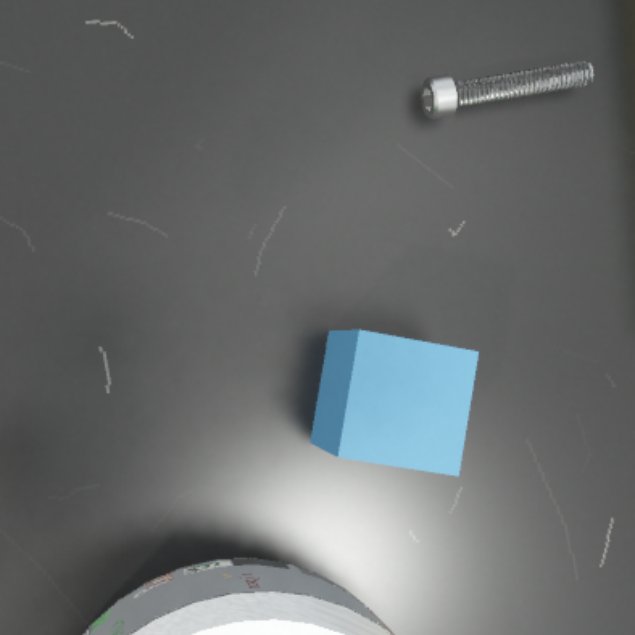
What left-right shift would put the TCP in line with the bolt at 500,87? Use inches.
Right 2 inches.
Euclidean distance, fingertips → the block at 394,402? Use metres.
0.08 metres.
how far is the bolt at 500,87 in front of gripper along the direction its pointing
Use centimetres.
12 centimetres.
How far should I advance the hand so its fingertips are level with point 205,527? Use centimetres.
8 centimetres.
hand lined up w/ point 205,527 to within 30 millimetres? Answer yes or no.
No.
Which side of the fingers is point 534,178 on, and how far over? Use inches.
Right 2 inches.
